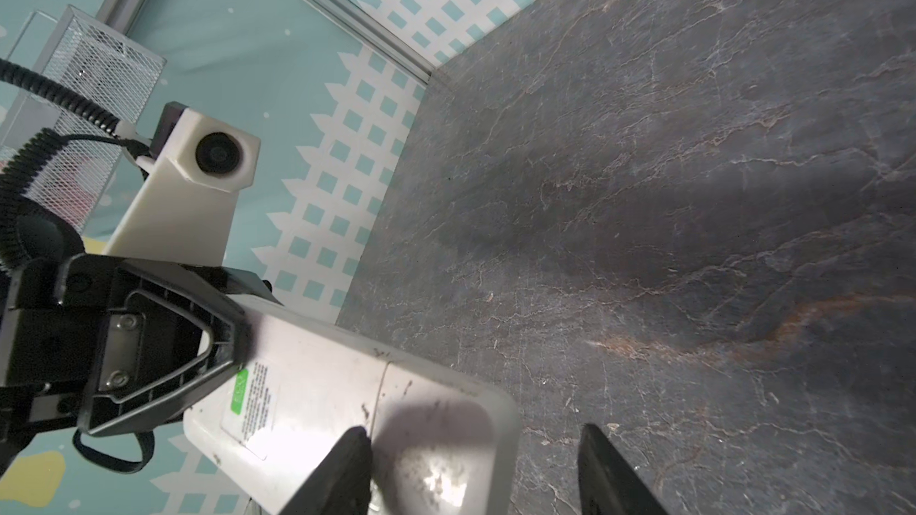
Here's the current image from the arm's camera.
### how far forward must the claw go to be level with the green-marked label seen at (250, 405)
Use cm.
3.0

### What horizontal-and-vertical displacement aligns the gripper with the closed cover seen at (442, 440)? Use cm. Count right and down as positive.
(-0.7, -0.7)

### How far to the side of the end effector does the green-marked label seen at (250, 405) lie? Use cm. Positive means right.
-7.7

